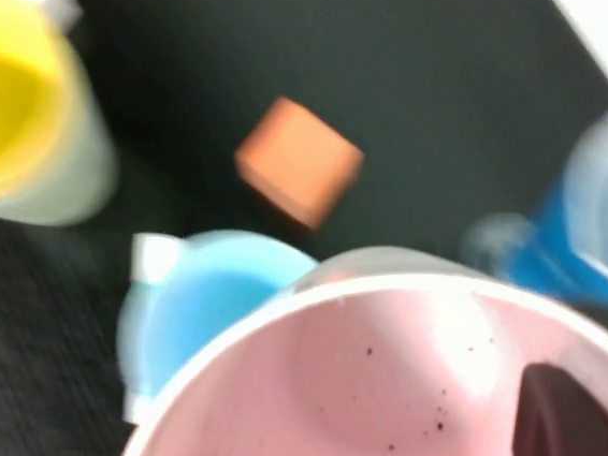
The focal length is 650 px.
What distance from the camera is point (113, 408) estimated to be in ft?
1.032

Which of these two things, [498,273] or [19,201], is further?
[498,273]

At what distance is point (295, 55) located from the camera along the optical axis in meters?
0.356

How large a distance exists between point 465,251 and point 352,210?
6.3 cm

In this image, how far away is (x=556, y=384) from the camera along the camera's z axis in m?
0.107

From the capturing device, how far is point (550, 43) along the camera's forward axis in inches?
14.42

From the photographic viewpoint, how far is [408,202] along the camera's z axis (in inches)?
13.52

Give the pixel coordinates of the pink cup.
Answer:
(385,374)

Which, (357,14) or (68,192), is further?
(357,14)

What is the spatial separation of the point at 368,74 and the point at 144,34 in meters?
0.123

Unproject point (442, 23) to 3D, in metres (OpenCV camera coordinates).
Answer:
(0.077, -0.115, 0.365)

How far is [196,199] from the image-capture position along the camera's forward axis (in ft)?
1.103

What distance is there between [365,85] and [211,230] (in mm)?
116

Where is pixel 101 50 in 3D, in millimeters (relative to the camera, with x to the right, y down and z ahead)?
(-108, -94, 350)

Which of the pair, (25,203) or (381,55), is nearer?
(25,203)

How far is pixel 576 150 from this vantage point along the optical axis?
35.5cm

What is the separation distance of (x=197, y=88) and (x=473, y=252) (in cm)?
17.0

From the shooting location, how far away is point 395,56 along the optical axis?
0.360 metres
